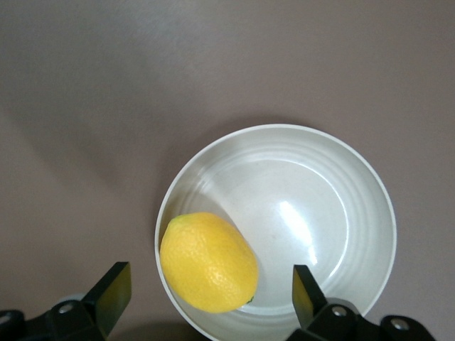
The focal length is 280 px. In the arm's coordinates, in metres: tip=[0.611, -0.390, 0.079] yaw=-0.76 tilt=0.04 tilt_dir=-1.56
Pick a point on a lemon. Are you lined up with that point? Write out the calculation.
Lemon: at (209, 264)
Spot straight below the gripper: (213, 261)
Error right in the image ~ -0.004 m
Error up in the image ~ -0.002 m
Image right, in the arm's axes = (cos(yaw), sin(yaw)) = (cos(-0.76), sin(-0.76)) = (0.725, -0.689)
Image up, in the arm's axes = (-sin(yaw), cos(yaw)) = (0.689, 0.725)
Move = error right * image right + error up * image up = -0.004 * (0.725, -0.689) + (-0.002) * (0.689, 0.725) = (-0.004, 0.001) m
Target = tip + move = (0.611, -0.390) + (-0.004, 0.001) = (0.607, -0.389) m
Length of the move = sqrt((-0.004)**2 + 0.001**2) = 0.004 m
Lined up (within 0.02 m)? 0.004 < 0.02, so yes
